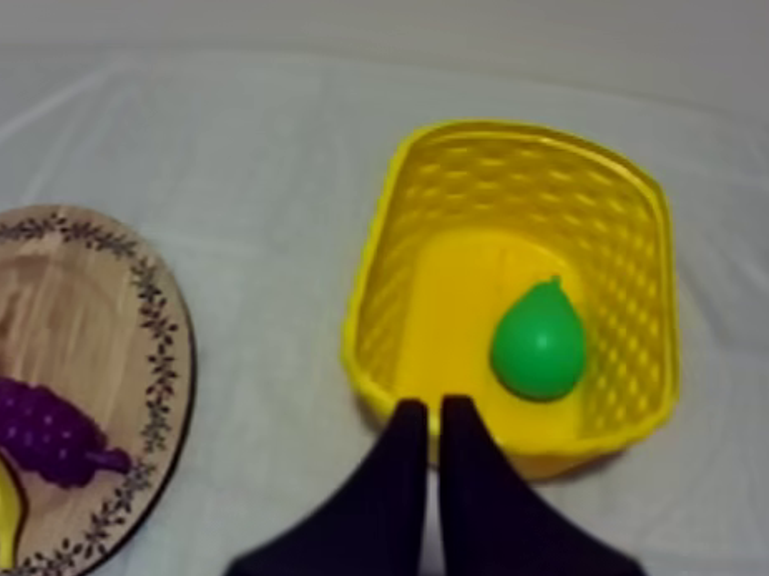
- narrower than 88 mm, the green toy pear near x=538, y=342?
[A] Yes [B] No
- [A]
- Camera distance of the green toy pear near x=538, y=342?
[A] 184 mm [B] 395 mm [C] 1820 mm [D] 848 mm
- [B]
- Work out which of the yellow latticed plastic basket near x=633, y=256 and the cloth-covered bench near x=248, y=141 is closer to the camera.
[A] the yellow latticed plastic basket [B] the cloth-covered bench
- [A]
